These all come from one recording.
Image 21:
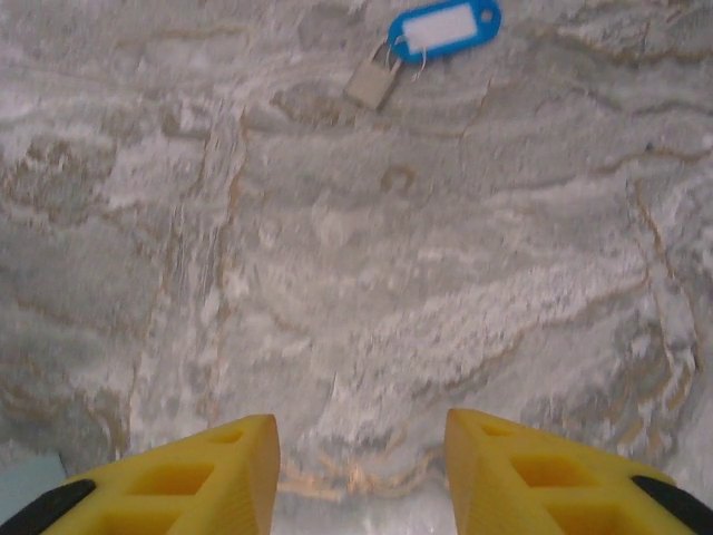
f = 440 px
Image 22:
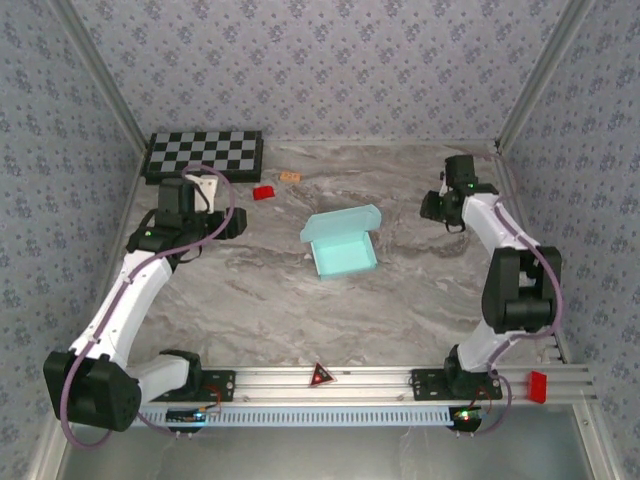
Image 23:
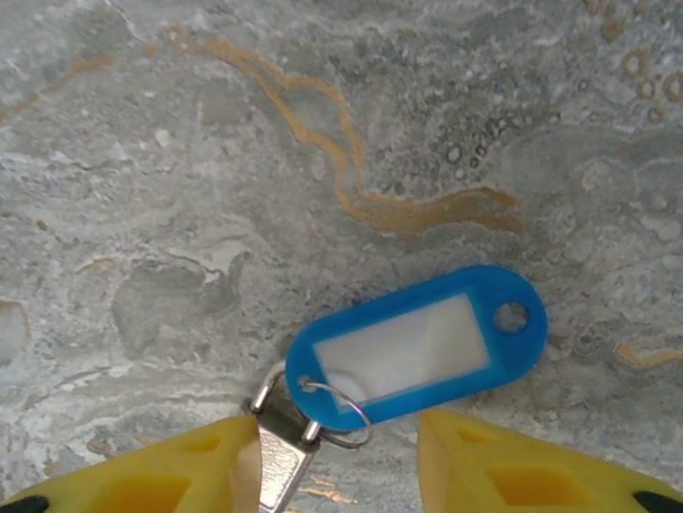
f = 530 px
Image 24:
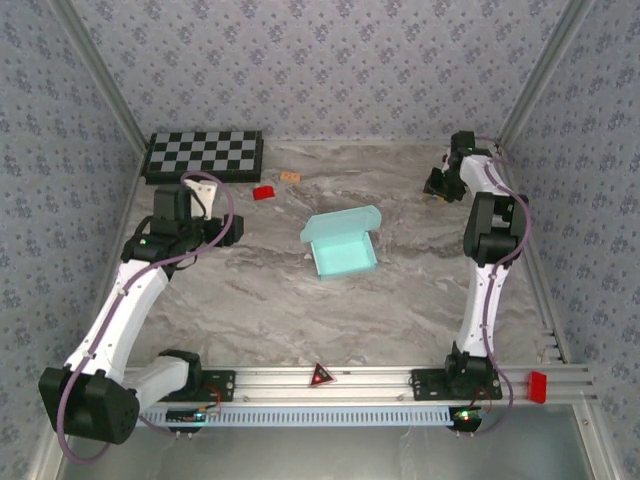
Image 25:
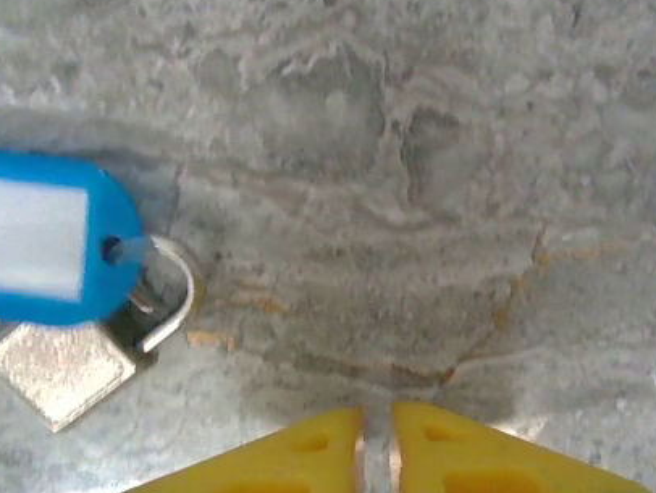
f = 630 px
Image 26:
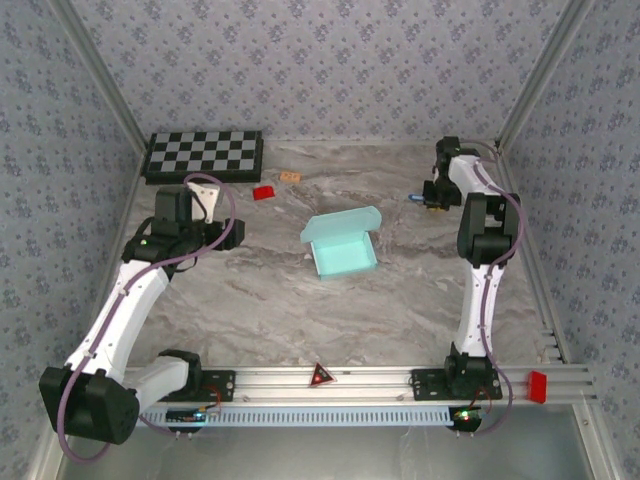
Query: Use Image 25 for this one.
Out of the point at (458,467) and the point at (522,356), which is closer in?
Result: The point at (458,467)
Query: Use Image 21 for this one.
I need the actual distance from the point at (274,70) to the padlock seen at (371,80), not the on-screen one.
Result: 4.6 centimetres
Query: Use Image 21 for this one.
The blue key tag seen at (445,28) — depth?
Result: 18.4 centimetres
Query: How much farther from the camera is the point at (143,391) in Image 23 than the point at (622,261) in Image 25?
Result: 3.2 centimetres
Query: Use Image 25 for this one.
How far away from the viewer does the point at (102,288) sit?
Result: 8.9 centimetres
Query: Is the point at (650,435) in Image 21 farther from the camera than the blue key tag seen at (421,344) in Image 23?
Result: Yes
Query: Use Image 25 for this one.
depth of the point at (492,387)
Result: 9.6 centimetres
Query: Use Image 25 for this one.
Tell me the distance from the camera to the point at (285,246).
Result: 9.0 centimetres
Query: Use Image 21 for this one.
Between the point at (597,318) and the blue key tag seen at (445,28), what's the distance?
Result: 13.7 centimetres
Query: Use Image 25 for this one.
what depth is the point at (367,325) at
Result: 9.3 centimetres
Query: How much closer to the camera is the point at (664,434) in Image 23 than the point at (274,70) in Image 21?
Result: 10.5 centimetres
